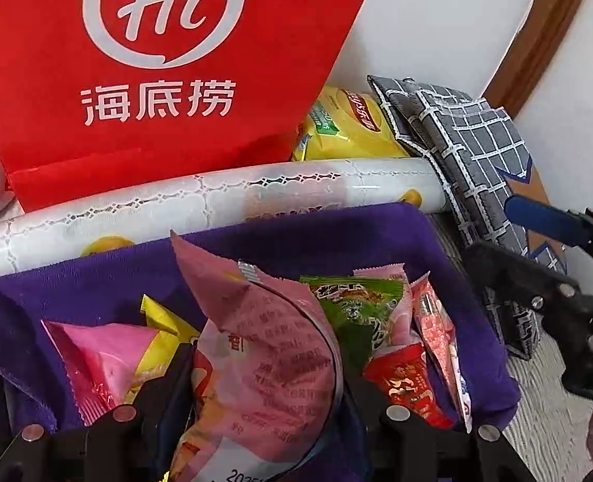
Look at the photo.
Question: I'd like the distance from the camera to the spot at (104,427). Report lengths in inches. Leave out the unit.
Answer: 2.2

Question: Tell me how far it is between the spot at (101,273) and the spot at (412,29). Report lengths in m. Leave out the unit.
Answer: 0.425

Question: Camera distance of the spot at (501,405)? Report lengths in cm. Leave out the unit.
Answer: 19.0

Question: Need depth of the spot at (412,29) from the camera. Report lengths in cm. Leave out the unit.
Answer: 32.5

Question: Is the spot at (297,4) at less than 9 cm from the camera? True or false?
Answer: false

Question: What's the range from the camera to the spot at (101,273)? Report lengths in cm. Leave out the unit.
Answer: 15.7

